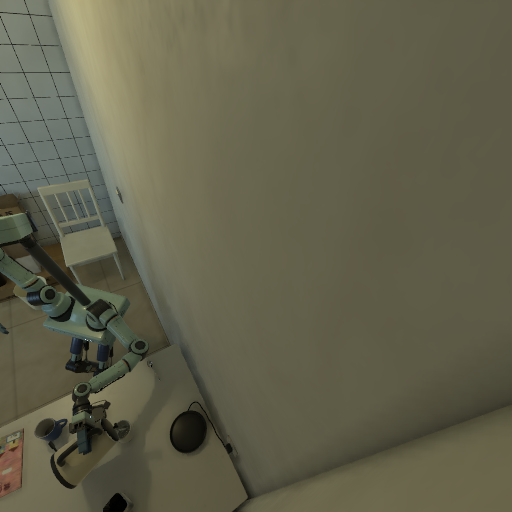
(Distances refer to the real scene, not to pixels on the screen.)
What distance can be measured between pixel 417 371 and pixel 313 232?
0.507 ft

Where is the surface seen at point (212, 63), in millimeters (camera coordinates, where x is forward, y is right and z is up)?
(340, -55, 245)

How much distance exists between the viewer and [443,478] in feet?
0.50

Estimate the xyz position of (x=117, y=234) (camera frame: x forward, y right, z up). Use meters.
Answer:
(3.219, -1.670, 0.259)

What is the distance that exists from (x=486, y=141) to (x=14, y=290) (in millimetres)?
3137

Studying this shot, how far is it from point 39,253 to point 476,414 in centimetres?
150.0

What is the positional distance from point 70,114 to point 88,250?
115.3 centimetres

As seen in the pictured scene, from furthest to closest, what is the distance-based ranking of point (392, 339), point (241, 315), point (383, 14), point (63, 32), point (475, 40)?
point (63, 32) > point (241, 315) > point (392, 339) > point (383, 14) > point (475, 40)

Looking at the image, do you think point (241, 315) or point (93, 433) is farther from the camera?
point (93, 433)

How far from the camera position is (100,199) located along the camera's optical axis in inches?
111.38

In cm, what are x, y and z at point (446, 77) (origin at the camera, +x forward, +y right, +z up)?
(14.7, 10.5, 9.8)

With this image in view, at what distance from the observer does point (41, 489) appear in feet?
3.75

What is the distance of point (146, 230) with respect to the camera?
132.1cm

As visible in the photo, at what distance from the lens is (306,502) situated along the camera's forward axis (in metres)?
0.35

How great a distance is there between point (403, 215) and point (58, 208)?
10.675 feet

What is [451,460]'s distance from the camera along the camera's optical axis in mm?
165

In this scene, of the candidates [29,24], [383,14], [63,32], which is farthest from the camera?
[29,24]

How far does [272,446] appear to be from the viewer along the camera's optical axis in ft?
2.20

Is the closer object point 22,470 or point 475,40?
point 475,40

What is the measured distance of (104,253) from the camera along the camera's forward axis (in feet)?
8.07

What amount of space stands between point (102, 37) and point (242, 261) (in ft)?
2.82

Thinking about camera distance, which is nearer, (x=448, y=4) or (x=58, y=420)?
(x=448, y=4)

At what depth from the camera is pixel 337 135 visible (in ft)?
0.72
